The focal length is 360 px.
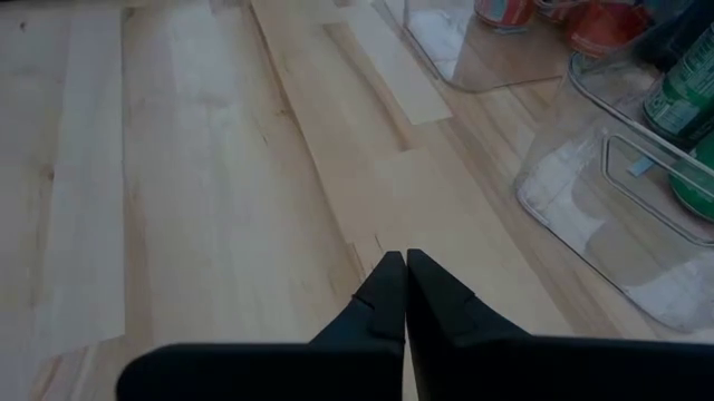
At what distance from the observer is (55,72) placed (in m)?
0.330

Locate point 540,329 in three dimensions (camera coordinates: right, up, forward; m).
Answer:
(0.111, -0.078, 0.220)

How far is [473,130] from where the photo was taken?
1.034 ft

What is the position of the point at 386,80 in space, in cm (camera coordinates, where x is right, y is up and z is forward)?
(2.7, 11.8, 34.9)

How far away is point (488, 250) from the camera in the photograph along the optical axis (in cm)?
24.9

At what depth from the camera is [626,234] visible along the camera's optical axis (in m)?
0.262

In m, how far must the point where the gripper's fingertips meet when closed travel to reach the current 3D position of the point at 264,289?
0.139

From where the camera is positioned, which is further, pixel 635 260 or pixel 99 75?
pixel 99 75

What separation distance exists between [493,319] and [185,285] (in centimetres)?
20.9

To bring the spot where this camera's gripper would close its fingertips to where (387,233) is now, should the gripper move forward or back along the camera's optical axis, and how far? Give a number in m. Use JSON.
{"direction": "forward", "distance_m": 0.144}

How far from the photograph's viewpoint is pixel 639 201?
281 mm

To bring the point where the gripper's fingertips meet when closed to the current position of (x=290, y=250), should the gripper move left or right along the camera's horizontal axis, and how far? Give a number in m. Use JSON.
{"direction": "left", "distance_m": 0.056}

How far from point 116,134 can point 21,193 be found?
7.5 cm

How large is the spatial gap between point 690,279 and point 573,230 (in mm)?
78

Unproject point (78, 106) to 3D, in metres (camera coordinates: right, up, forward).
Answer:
(-0.240, 0.083, 0.307)

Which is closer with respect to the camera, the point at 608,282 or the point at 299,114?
the point at 608,282

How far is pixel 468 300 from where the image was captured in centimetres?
7.1

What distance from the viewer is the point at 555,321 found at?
0.223 meters

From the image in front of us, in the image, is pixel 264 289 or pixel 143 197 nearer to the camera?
pixel 264 289

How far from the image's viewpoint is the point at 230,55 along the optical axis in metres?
0.359

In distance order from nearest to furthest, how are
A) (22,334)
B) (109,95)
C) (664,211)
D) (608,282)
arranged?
(22,334), (608,282), (664,211), (109,95)

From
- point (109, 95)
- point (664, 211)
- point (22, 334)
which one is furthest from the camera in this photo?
point (109, 95)

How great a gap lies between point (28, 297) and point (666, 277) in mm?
408

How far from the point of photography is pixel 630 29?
0.369 m

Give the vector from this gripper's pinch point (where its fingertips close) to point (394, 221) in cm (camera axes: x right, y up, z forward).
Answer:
(1.5, 0.5, 14.9)

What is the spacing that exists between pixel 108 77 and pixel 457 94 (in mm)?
326

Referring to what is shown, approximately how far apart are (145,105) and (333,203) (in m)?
0.193
